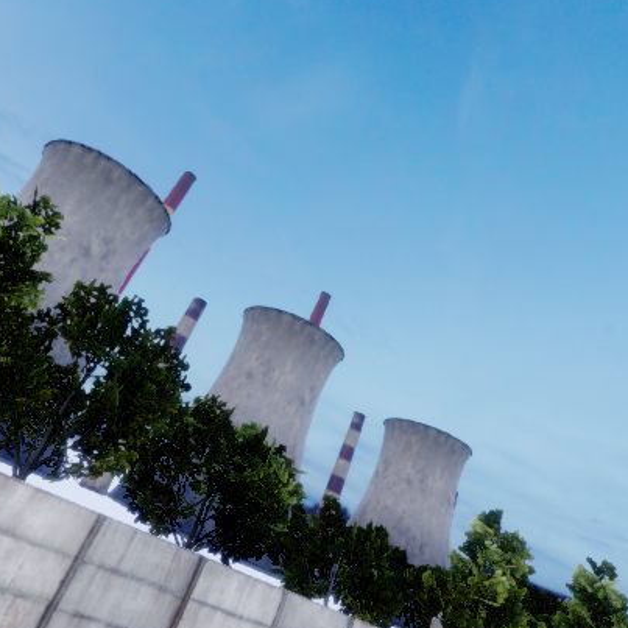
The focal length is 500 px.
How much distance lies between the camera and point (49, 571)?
36.5ft

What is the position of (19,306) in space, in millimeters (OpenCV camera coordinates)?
(-7873, -296, 13309)

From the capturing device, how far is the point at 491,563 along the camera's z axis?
26236 mm

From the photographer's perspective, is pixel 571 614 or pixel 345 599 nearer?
pixel 345 599

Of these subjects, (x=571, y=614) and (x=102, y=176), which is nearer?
(x=571, y=614)

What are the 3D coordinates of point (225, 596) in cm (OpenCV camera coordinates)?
(-232, 721, 1379)

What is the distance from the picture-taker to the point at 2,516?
10.6 m

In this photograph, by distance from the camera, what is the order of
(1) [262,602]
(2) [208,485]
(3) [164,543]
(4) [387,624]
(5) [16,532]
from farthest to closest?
(4) [387,624] > (2) [208,485] > (1) [262,602] > (3) [164,543] > (5) [16,532]

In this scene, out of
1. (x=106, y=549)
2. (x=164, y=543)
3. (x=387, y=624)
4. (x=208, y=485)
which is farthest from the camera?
(x=387, y=624)

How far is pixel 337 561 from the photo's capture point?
79.2ft

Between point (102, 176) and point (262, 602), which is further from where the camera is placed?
point (102, 176)

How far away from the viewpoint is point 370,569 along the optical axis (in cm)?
2466

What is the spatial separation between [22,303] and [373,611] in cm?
1709

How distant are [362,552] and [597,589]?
71.0 ft

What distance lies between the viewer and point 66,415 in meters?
18.2

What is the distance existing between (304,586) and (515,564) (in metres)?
11.2

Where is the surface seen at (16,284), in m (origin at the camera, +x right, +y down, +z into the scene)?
(-8.29, -0.91, 13.80)

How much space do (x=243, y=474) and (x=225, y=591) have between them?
490 cm

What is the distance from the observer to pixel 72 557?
450 inches

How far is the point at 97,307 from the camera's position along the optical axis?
55.5 ft

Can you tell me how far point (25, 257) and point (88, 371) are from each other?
4.06m

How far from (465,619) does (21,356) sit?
21.1 m

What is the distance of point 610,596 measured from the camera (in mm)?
33850
